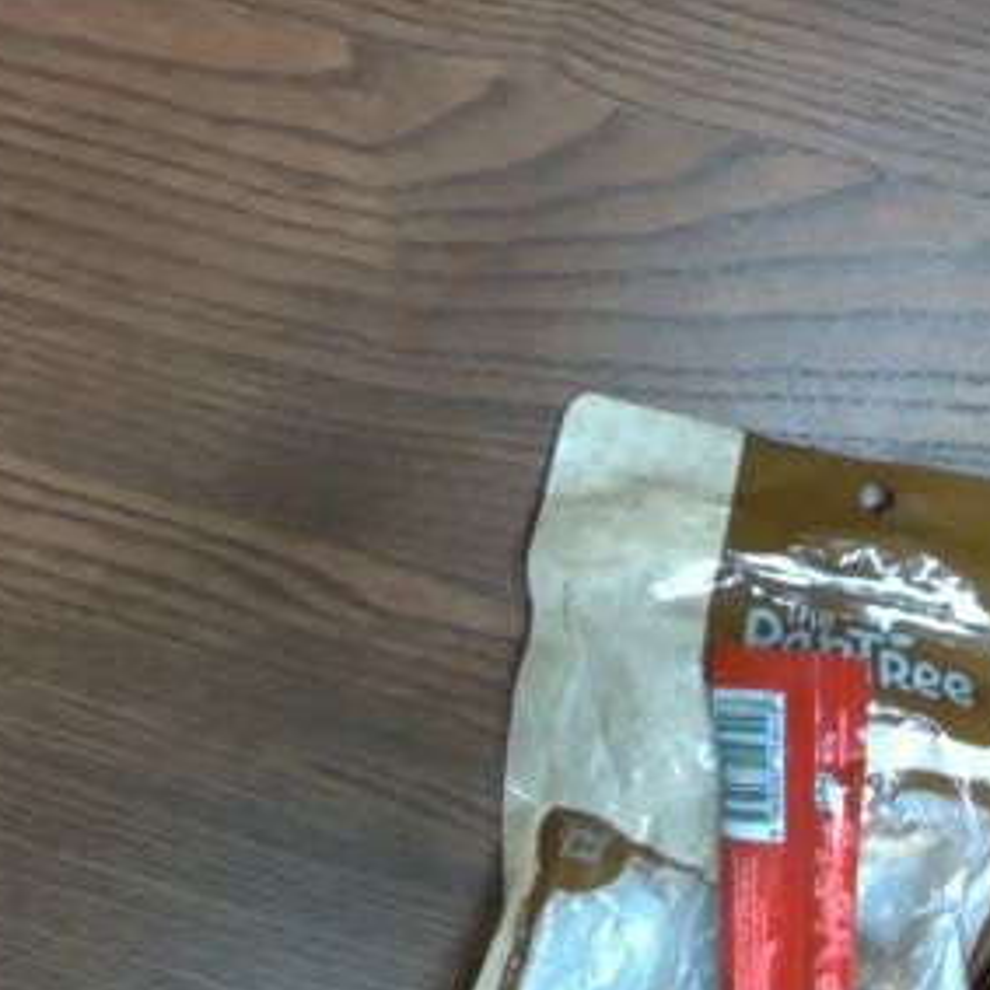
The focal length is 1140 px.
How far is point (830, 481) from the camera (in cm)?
27.2
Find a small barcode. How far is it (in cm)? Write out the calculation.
Position in the image: (753, 711)
Endpoints: (750, 690), (750, 837)
Apparent size = 837 − 690 = 147 px
True size ≈ 3.2 cm
Depth = focal length × true size / apparent size = 1140 × 3.2 / 147 = 24.8 cm
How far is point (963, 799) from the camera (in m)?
0.25
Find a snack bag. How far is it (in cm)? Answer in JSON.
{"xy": [722, 536], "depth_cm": 26.5}
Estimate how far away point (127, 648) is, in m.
0.29
